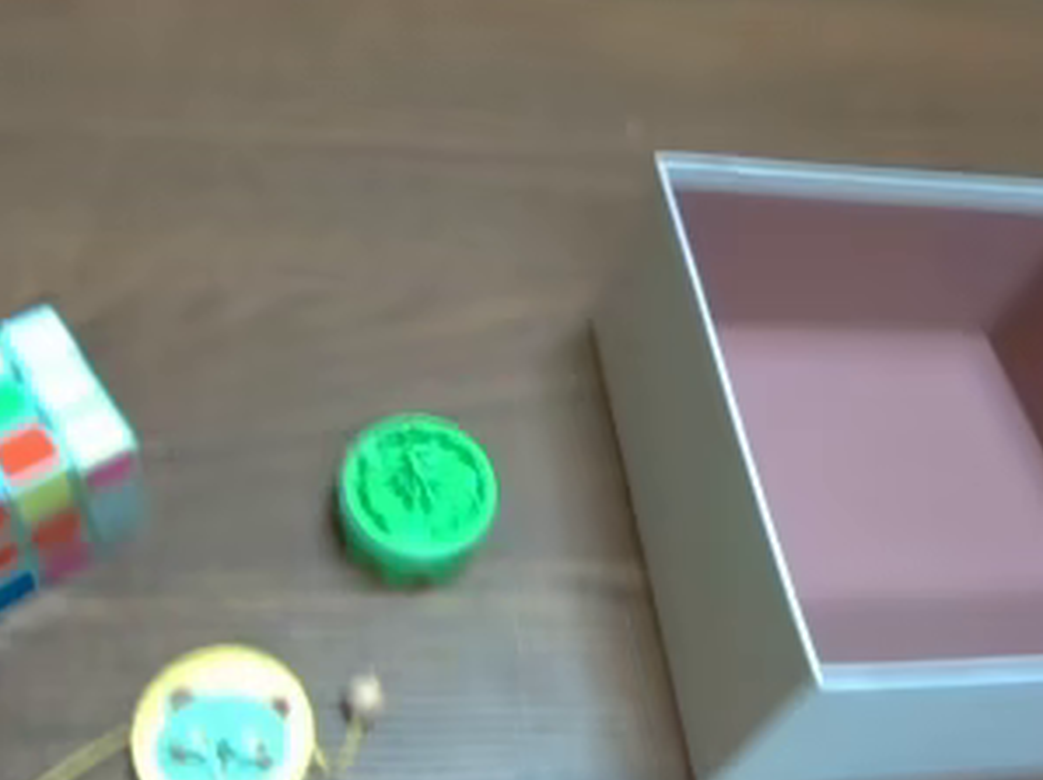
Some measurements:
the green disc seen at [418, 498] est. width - 5.1 centimetres
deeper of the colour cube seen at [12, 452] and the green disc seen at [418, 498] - the green disc
